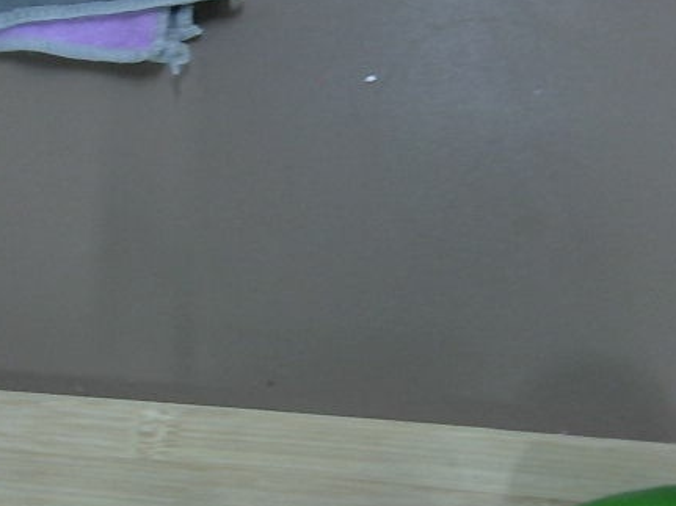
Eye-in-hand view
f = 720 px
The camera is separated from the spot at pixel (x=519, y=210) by 27 cm.
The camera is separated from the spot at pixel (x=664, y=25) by 28 cm.
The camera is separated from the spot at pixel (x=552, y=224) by 27 cm.
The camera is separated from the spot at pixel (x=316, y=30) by 29 cm.
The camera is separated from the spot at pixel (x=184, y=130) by 29 cm.
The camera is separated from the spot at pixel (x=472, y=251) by 27 cm.
